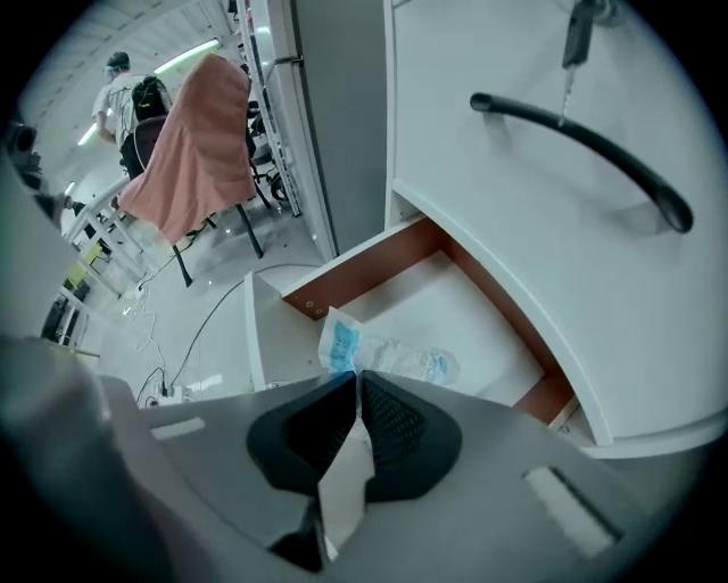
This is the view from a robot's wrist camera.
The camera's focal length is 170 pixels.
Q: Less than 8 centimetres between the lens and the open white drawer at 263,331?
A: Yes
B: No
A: B
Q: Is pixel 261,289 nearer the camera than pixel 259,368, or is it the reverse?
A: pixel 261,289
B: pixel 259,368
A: B
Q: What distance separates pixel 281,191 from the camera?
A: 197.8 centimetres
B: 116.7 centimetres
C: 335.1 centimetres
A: B
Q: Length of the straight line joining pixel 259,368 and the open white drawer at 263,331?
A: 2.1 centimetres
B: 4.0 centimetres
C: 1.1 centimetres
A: B
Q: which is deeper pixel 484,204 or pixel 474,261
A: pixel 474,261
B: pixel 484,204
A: A
